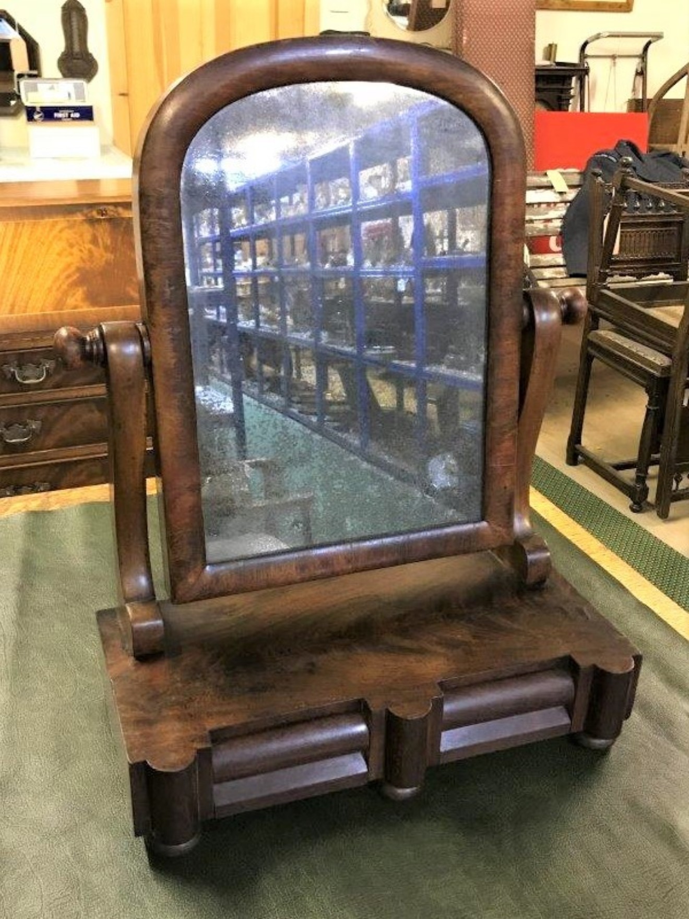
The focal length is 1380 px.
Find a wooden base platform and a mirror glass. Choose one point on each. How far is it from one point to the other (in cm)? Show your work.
Wooden base platform: at (356, 688), depth ≈ 145.5 cm
Mirror glass: at (336, 314), depth ≈ 145.8 cm
Offset in the image plane ≈ 39.5 cm
Depth offset = 145.8 − 145.5 = 0.3 cm
Distance = √(offset in the image plane² + depth offset²) = √(39.5² + 0.3²) = 39.5 cm
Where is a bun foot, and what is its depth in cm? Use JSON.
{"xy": [171, 847], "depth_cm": 142.3}
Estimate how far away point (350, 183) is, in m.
1.433
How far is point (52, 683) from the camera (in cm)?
164.6
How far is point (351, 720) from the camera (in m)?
1.444
